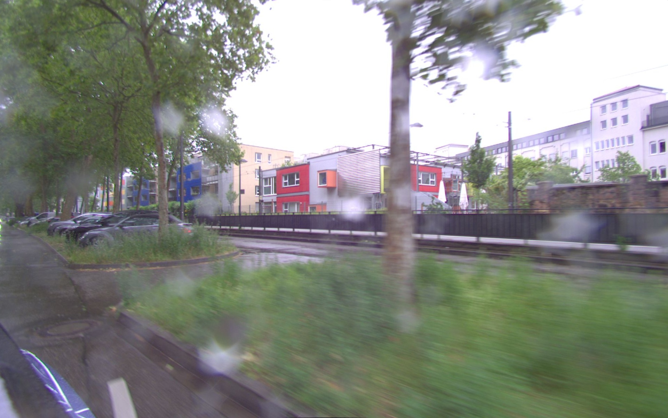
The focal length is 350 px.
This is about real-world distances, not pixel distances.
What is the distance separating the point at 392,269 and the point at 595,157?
74.0m

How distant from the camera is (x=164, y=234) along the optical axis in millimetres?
10713

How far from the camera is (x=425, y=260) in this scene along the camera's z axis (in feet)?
40.4

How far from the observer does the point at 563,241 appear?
9.13 meters

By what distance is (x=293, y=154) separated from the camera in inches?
2549

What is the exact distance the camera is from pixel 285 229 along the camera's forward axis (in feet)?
62.3

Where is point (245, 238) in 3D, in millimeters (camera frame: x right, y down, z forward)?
(-4998, 1806, 20914)

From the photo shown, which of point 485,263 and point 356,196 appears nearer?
point 485,263

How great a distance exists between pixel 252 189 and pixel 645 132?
67922mm

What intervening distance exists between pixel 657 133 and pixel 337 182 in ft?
193

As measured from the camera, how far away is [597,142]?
66889 millimetres

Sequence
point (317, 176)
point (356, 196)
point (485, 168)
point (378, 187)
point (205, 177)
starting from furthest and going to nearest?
point (205, 177)
point (317, 176)
point (356, 196)
point (378, 187)
point (485, 168)

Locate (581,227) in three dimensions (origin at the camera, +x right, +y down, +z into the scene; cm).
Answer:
(644, 48, 885)

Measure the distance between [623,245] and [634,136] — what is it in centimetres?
7187

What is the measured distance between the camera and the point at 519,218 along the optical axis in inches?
393

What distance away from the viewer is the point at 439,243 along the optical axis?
1185cm

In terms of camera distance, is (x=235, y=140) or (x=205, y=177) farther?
(x=205, y=177)

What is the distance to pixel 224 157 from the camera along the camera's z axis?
36.2 meters

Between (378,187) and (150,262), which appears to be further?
(378,187)

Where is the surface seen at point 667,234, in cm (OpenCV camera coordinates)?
(736, 56, 755)

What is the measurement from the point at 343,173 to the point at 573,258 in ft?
92.3

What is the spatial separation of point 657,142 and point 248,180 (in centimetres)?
6891

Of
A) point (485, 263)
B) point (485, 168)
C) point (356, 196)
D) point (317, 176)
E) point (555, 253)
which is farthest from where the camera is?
point (317, 176)
